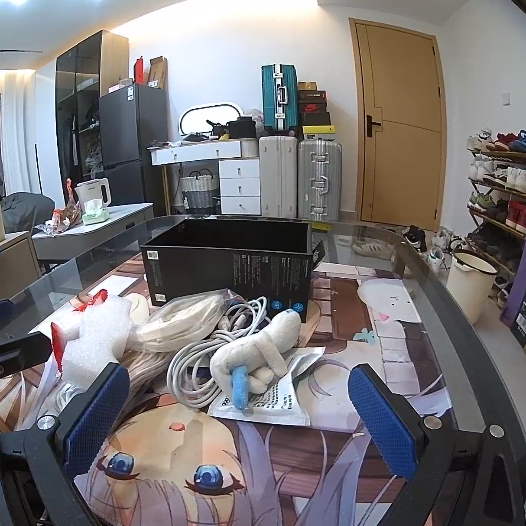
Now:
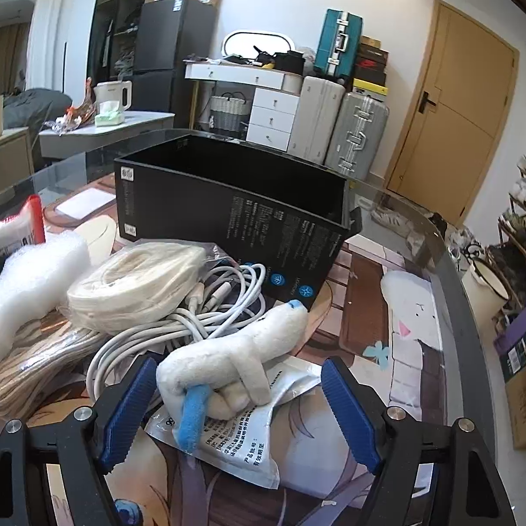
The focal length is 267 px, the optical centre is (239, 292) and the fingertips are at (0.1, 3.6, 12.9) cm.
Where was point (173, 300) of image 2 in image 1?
[211, 324]
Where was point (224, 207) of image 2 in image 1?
[228, 263]
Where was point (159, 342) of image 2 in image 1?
[210, 351]
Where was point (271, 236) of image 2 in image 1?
[263, 275]
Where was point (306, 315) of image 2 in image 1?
[300, 315]
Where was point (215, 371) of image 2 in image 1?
[248, 354]
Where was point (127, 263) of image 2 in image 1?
[172, 309]
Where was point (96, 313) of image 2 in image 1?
[163, 338]
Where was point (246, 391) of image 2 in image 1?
[270, 368]
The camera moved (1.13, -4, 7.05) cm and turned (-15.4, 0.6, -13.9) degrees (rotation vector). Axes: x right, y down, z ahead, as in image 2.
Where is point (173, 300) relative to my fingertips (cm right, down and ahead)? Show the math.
Same point in image 1: (211, 324)
Lens distortion: small
Without the rotation = (211, 324) rotated by (15.4, -0.6, 13.9) degrees = (210, 244)
Parallax in y = 244 - 300 = -56 px
Pixels from centre = 244 - 292 = -48 px
Depth = (focal length * move down - pixels from centre * move ahead) / parallax = (267 * (-4) - (-48) * 7.05) / (-56) = (-1068 - (-338.4)) / (-56) = -729.6 / (-56) = 13.0 cm
Right of the camera = (x - centre x) * depth / focal length = (173 - 239) * 13.0 / 267 = -3.2 cm
Down from the camera = (y - centre y) * depth / focal length = (300 - 292) * 13.0 / 267 = 0.4 cm
From the fingertips = (right, down, depth) - fingertips = (-3.2, 0.4, 13.0) - (0.1, 3.6, 12.9) = (-3.3, -3.2, 0.1) cm
Would closing now pinch that exact spot? no
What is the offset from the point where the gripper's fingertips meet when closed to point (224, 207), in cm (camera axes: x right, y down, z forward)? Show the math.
Same point in image 1: (228, 263)
Lens distortion: too large to triangulate
Depth ≈ 16.1 cm
Right of the camera ≈ -1.0 cm
Down from the camera ≈ -5.3 cm
From the fingertips = (right, down, depth) - fingertips = (-1.0, -5.3, 16.1) - (0.1, 3.6, 12.9) = (-1.1, -8.9, 3.2) cm
Would closing now pinch that exact spot? no
